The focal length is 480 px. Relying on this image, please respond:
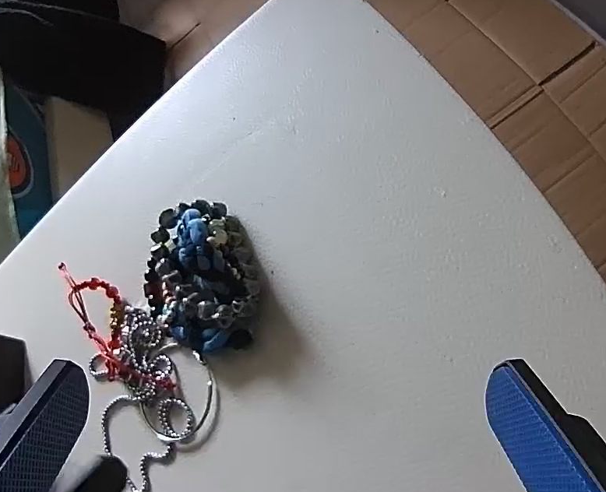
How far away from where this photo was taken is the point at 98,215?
0.298 m

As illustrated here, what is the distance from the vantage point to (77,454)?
250mm

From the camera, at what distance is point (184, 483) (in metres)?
0.207

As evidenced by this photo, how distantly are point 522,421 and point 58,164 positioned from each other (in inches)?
30.30

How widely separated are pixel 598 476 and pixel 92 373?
0.264 m

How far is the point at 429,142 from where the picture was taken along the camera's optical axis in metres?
0.191

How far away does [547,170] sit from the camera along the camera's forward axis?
57.7cm

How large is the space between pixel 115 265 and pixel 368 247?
161 millimetres

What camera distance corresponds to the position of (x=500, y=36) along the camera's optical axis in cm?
66.0

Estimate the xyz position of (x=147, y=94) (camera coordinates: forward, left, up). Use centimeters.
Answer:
(101.3, 35.2, 34.4)

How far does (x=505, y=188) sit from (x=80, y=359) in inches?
9.99

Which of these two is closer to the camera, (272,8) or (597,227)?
(272,8)

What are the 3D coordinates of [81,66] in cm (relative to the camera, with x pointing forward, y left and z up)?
(84.7, 44.6, 36.1)

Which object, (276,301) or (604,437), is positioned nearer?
(604,437)

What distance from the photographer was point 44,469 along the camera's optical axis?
8.1 cm

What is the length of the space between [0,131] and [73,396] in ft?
2.185

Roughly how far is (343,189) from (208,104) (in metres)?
0.112

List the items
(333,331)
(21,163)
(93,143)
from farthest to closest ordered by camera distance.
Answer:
(93,143) → (21,163) → (333,331)

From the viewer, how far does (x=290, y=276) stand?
210 millimetres

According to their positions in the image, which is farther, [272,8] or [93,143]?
[93,143]

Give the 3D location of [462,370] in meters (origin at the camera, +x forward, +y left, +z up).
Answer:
(0.161, -0.057, -0.045)

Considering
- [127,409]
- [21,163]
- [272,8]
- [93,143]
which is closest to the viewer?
[127,409]

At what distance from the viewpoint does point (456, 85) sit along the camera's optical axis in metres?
0.680
